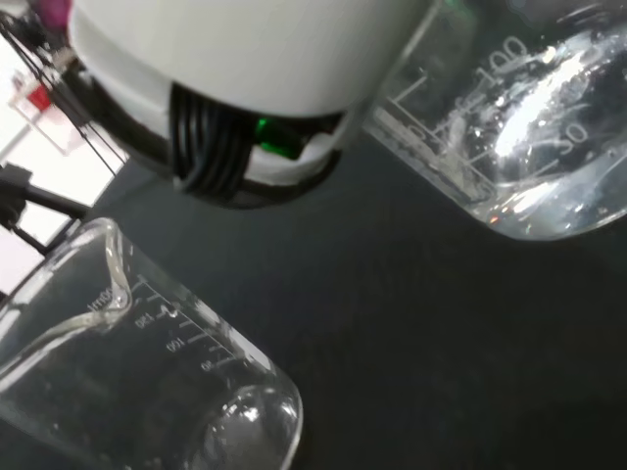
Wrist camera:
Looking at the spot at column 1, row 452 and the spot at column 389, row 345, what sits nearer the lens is the spot at column 389, row 345.
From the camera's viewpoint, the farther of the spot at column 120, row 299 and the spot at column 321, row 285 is the spot at column 321, row 285.
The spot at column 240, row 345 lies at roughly 210mm from the camera.
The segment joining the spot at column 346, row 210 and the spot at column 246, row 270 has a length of 67mm.
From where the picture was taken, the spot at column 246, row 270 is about 327mm away.
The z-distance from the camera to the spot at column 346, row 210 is 303mm.
